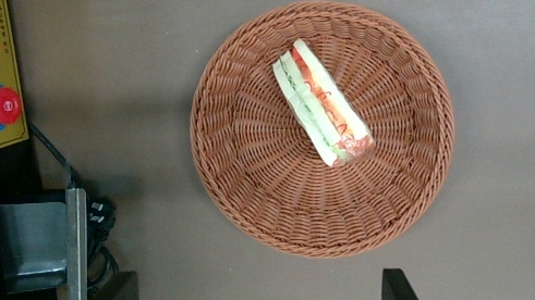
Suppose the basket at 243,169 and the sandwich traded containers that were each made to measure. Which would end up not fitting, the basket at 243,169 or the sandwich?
the basket
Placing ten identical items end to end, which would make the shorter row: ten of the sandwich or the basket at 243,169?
the sandwich
